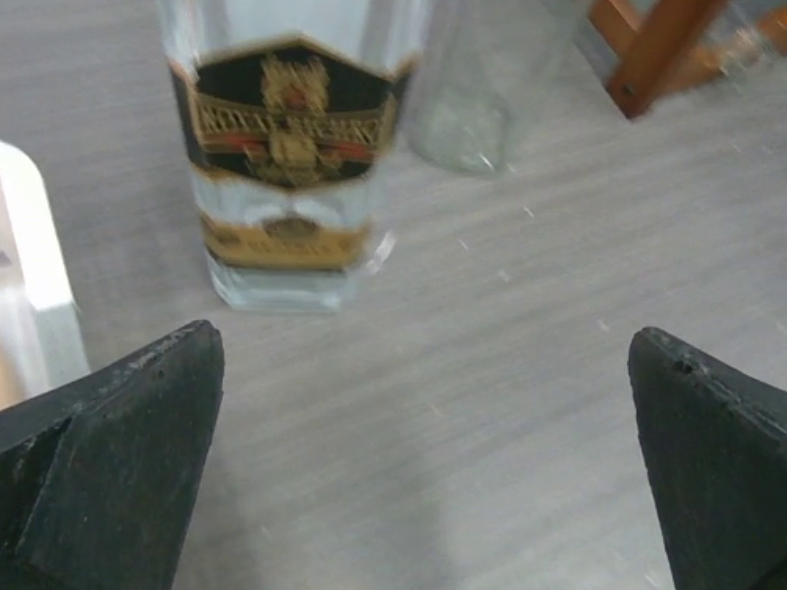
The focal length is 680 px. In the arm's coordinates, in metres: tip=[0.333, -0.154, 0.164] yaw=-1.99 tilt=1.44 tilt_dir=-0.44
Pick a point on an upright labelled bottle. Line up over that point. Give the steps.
Upright labelled bottle: at (281, 115)
Going straight down, the gripper lands at: (357, 496)
Offset right in the picture ≈ -0.039 m
Offset up in the picture ≈ 0.067 m
Picture right, in the arm's axes = (cos(yaw), sin(yaw)) = (cos(-1.99), sin(-1.99)) = (-0.407, -0.913)
Picture up, in the arm's axes = (-sin(yaw), cos(yaw)) = (0.913, -0.407)
Move = offset right × picture right + offset up × picture up = -0.039 × (-0.407, -0.913) + 0.067 × (0.913, -0.407) = (0.077, 0.008) m
Target = tip + move = (0.333, -0.154) + (0.077, 0.008) = (0.410, -0.146) m
Length of the move = √(0.077² + 0.008²) = 0.077 m
Already lined up (within 0.02 m)? 0.077 ≥ 0.02, so no
